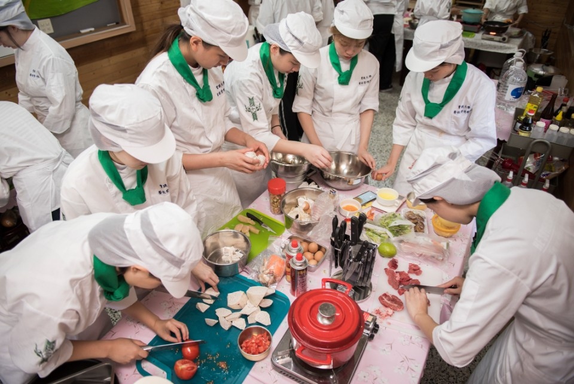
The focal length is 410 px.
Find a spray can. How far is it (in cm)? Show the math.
Pixel: (298, 275)
Edges: (297, 296), (299, 252)
Span in the image = sqrt((299 - 297)^2 + (296 - 252)^2) = 44 px
True span: about 13.4 cm
Distance = focal length * true span / span in the image = 410 * 13.4 / 44 = 124.9 cm
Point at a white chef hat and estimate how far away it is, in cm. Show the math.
Pixel: (151, 244)
Edges: (90, 230), (200, 254)
Span in the image = sqrt((200 - 90)^2 + (254 - 230)^2) = 113 px
True span: about 27.3 cm
Distance = focal length * true span / span in the image = 410 * 27.3 / 113 = 99.1 cm
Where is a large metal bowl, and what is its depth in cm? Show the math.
Pixel: (345, 171)
Edges: (321, 173), (371, 169)
Span in the image = sqrt((371 - 321)^2 + (173 - 169)^2) = 50 px
True span: about 22.6 cm
Distance = focal length * true span / span in the image = 410 * 22.6 / 50 = 185.3 cm
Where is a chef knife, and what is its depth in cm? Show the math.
Pixel: (191, 293)
Edges: (155, 288), (219, 298)
Span in the image = sqrt((219 - 155)^2 + (298 - 288)^2) = 65 px
True span: about 20.0 cm
Distance = focal length * true span / span in the image = 410 * 20.0 / 65 = 126.2 cm
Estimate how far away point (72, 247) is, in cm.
104.1
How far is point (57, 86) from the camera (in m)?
2.172
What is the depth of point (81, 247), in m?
1.043
